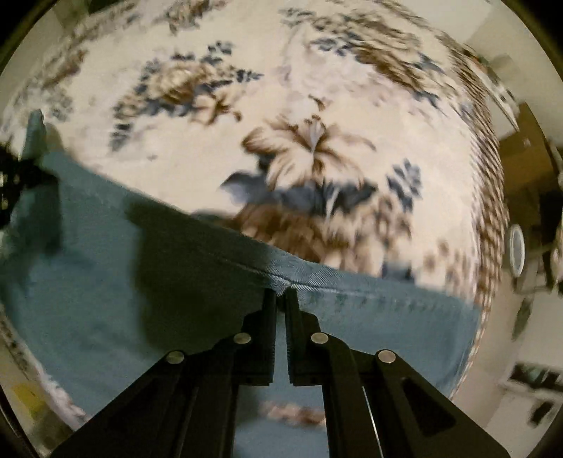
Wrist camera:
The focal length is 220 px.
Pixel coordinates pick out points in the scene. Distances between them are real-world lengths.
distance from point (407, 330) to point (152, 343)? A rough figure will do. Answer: 156 millimetres
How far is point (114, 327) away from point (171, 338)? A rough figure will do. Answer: 42 millimetres
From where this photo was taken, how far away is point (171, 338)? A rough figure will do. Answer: 101 millimetres
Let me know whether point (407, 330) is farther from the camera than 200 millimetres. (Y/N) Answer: N
